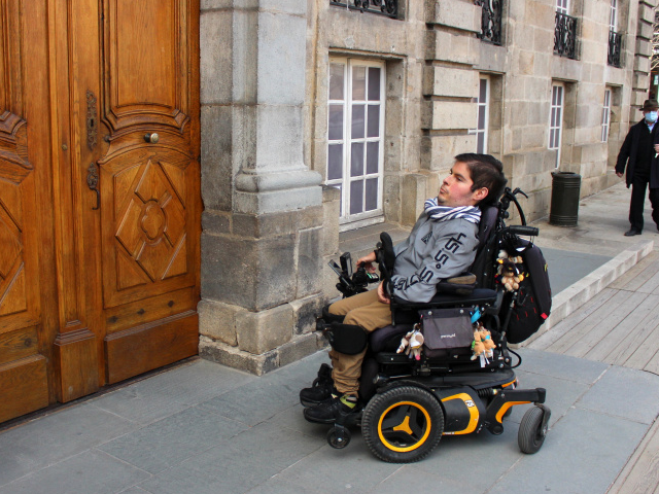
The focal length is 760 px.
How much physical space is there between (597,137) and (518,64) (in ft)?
17.7

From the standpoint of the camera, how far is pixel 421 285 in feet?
12.5

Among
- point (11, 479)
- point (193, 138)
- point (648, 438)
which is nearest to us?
point (11, 479)

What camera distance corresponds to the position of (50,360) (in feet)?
14.4

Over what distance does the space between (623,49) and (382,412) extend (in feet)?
48.8

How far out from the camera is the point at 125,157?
4.66 m

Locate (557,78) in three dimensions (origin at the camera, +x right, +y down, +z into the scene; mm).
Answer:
(3952, -2920, 13221)

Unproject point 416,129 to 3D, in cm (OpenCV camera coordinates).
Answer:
(94, -128, 824)

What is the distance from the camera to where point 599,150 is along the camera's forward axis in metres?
15.6

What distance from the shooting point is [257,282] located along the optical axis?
5.05 metres

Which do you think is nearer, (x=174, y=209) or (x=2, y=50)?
(x=2, y=50)

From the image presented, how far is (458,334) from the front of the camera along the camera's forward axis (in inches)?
149

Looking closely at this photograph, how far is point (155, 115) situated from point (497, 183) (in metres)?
2.24

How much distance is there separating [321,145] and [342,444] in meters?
3.26

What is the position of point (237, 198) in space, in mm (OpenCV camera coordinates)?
(-624, -331, 5091)

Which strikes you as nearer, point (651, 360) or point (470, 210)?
point (470, 210)

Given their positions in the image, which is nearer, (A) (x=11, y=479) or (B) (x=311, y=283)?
(A) (x=11, y=479)

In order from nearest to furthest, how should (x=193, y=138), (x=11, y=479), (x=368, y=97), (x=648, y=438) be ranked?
(x=11, y=479)
(x=648, y=438)
(x=193, y=138)
(x=368, y=97)

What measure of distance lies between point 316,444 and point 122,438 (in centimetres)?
107

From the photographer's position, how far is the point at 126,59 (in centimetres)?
461

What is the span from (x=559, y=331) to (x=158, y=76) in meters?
3.89

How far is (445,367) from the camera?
3955mm

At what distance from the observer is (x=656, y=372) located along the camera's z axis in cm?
552
